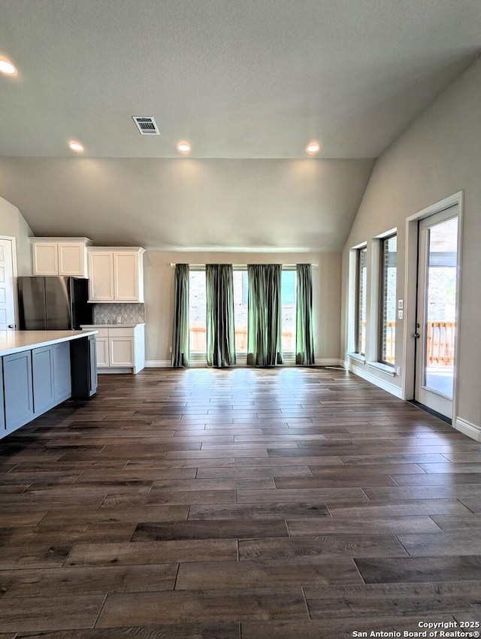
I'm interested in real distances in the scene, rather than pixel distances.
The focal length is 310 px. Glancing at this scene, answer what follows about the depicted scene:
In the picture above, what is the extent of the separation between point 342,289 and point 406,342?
2660 mm

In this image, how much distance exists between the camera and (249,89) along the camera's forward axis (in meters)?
3.15

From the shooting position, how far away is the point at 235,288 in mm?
6781

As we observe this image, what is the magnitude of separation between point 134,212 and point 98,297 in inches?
71.2

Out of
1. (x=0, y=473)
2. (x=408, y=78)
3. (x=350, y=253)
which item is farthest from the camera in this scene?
(x=350, y=253)

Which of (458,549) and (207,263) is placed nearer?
(458,549)

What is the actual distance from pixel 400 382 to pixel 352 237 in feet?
9.86

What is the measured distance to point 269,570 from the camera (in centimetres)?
149

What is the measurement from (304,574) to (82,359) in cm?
373

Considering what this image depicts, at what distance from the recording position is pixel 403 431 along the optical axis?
314 cm

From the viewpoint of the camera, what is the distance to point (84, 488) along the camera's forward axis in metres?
2.20

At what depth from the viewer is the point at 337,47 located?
2635 millimetres

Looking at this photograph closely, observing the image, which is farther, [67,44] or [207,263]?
[207,263]

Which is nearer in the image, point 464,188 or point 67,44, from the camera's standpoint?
point 67,44

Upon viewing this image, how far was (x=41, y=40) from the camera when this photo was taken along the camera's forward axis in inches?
101

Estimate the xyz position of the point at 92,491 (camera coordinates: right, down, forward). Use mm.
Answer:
(-1048, 1219, 2166)

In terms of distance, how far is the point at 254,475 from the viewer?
2348 millimetres

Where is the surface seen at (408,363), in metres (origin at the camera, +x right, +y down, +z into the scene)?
(2.27, 0.59, 4.12)

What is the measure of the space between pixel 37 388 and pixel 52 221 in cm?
389

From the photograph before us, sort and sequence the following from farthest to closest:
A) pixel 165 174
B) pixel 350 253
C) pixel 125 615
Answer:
pixel 350 253 → pixel 165 174 → pixel 125 615

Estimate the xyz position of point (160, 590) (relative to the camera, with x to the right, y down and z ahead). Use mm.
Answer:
(-366, 1238, 1395)

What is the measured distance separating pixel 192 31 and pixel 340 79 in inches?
58.5

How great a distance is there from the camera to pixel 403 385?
416 cm
